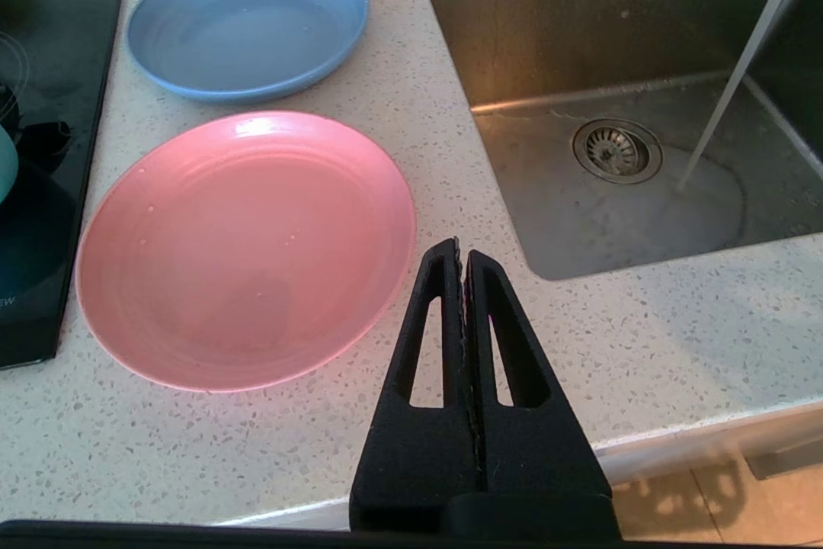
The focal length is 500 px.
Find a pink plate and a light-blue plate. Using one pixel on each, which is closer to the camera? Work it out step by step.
Pink plate: at (246, 248), depth ~ 31.5 cm
Light-blue plate: at (226, 50), depth ~ 42.3 cm
Comparison: 31.5 < 42.3
Answer: pink plate
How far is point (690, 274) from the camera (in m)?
0.316
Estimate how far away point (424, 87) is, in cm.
40.1
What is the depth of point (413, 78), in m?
0.408
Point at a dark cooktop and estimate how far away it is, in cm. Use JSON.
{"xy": [27, 48], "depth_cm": 42.5}
